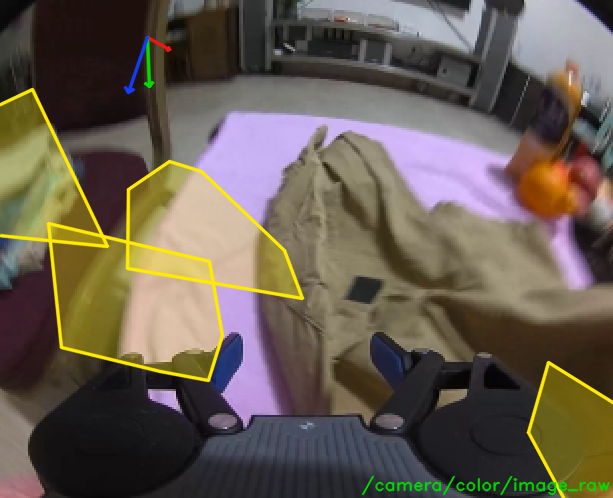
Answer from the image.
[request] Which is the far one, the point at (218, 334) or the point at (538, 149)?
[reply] the point at (538, 149)
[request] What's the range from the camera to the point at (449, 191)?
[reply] 396mm
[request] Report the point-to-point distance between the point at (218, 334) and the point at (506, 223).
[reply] 404mm
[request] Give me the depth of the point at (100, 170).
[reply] 322mm
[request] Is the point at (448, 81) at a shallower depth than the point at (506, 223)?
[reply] no
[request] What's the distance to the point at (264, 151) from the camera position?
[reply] 434mm
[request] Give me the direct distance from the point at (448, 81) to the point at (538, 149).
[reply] 1929mm
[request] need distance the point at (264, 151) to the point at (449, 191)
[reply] 301mm
